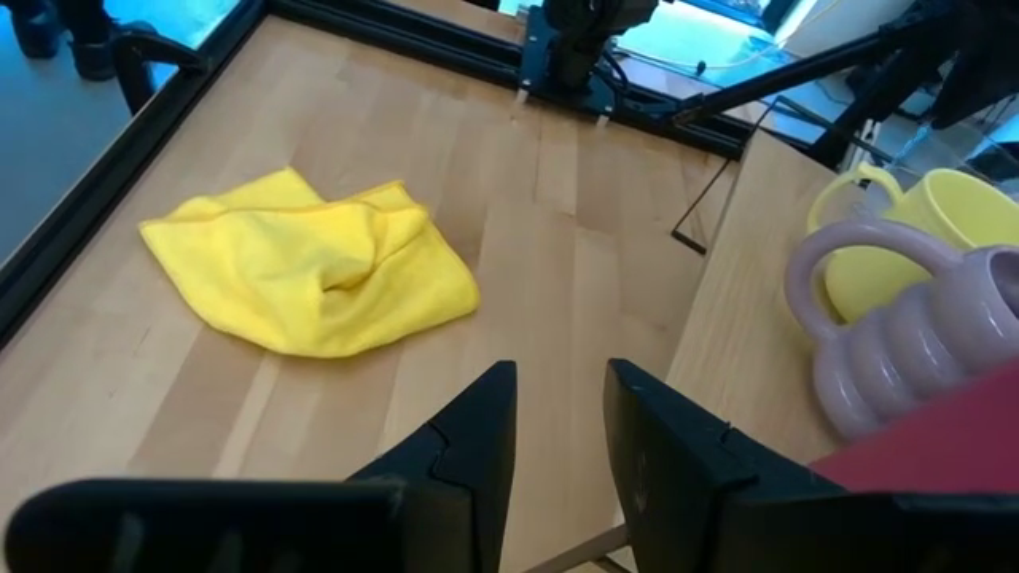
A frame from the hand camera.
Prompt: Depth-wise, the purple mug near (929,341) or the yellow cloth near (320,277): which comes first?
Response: The purple mug, it seems.

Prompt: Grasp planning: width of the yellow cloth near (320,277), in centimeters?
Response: I'd put it at 19.8 centimeters.

